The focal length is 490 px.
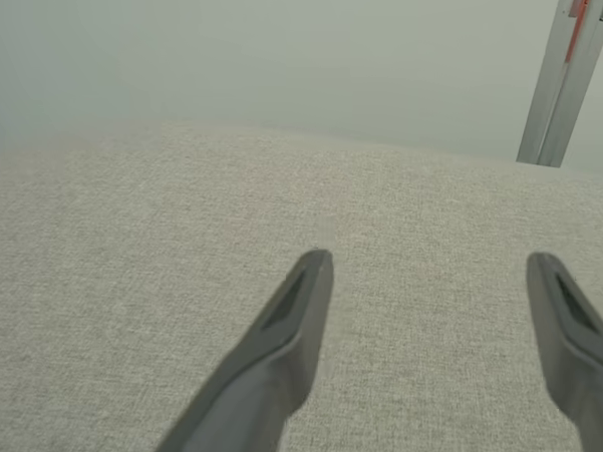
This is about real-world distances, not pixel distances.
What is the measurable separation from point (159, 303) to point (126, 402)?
2.33 inches

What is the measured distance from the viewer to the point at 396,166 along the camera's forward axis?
0.407 meters

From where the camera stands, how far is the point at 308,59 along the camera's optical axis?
2.375 ft

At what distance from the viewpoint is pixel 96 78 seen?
0.823m

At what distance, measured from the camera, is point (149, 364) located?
238 mm

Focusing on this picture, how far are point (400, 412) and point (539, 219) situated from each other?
0.198m

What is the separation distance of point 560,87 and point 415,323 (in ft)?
1.873

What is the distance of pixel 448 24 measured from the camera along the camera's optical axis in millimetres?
648

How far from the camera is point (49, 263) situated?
0.302 meters

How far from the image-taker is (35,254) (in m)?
0.310

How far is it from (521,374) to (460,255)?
94mm

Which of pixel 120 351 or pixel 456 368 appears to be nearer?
pixel 456 368

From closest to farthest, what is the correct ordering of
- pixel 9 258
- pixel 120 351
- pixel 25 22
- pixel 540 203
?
pixel 120 351 → pixel 9 258 → pixel 540 203 → pixel 25 22

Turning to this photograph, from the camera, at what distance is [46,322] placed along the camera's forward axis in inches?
10.38

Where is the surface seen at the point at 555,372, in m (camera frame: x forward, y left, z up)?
(0.077, -0.044, -0.026)

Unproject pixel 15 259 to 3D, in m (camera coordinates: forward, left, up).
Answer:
(0.308, 0.156, -0.019)

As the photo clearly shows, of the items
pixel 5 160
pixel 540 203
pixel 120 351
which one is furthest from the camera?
pixel 5 160

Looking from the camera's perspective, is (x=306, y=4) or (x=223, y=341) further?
(x=306, y=4)

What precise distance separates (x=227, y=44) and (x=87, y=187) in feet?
1.440

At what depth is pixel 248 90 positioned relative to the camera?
77.2 centimetres

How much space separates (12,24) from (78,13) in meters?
0.108

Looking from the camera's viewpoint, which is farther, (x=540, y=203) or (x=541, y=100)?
(x=541, y=100)

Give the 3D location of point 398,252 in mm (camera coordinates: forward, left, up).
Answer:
(298, -60, -16)
